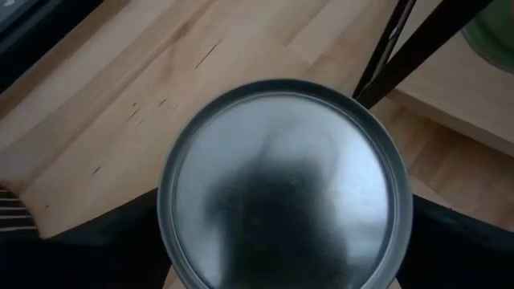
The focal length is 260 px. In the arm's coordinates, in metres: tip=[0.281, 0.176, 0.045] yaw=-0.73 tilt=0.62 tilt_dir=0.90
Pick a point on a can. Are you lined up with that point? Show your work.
Can: at (286, 189)
Where the gripper would land if lowered vertically: (282, 192)
Offset right in the image ≈ 0.000 m
Offset up in the image ≈ -0.003 m
Image right, in the arm's axes = (cos(yaw), sin(yaw)) = (cos(-0.73), sin(-0.73)) = (0.745, -0.667)
Image up, in the arm's axes = (-sin(yaw), cos(yaw)) = (0.667, 0.745)
Move = offset right × image right + offset up × image up = 0.000 × (0.745, -0.667) + (-0.003) × (0.667, 0.745) = (-0.002, -0.002) m
Goal = tip + move = (0.281, 0.176) + (-0.002, -0.002) = (0.279, 0.174) m
Length of the move = √((-0.002)² + (-0.002)²) = 0.003 m
Lined up (within 0.02 m)? 0.003 < 0.02, so yes
